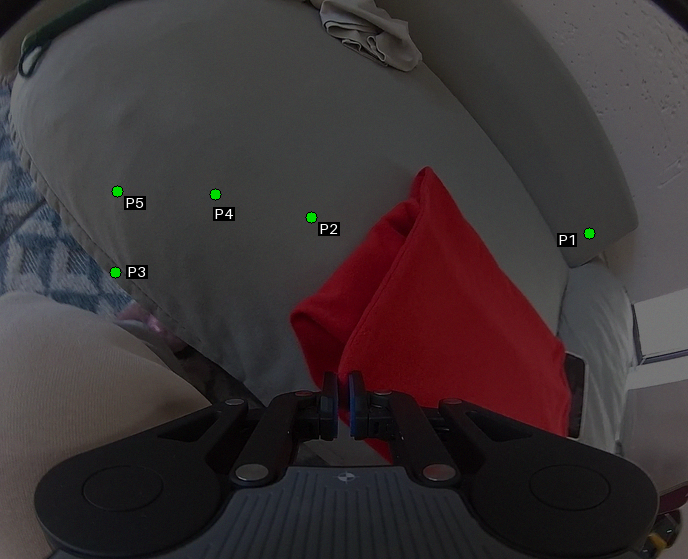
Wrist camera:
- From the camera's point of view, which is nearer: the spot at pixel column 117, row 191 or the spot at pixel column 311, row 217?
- The spot at pixel column 117, row 191
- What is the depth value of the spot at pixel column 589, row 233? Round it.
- ~0.58 m
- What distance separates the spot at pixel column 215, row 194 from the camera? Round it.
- ~0.17 m
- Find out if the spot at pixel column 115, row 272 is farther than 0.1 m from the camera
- Yes
